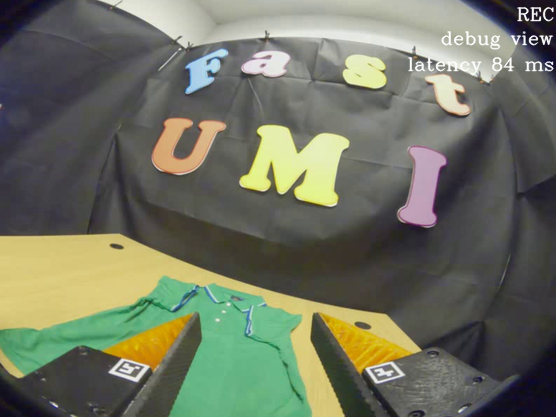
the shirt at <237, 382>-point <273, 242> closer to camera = shirt at <237, 382>
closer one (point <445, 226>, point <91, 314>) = point <91, 314>
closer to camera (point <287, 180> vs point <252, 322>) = point <252, 322>
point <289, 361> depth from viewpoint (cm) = 32.5
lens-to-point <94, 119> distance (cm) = 70.5
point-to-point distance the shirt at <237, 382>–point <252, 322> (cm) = 21.0
